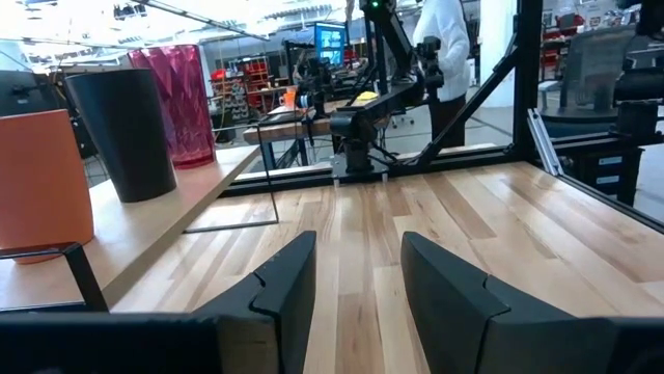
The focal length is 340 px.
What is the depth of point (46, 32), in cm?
408.3
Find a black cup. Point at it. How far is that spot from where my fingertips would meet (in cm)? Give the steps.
Where the fingertips would meet: pixel (365, 248), depth ≈ 11.0 cm
Black cup: pixel (116, 95), depth ≈ 30.8 cm
Forward = object depth − fingertip depth = 30.8 − 11.0 = 19.8 cm
Right of the fingertips ≈ -21.1 cm
Down from the fingertips ≈ -10.7 cm
Straight-line distance = √(forward² + right² + down²) = √(19.8² + (-21.1)² + (-10.7)²) = 30.9 cm
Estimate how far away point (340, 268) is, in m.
0.444
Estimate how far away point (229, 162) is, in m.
0.468
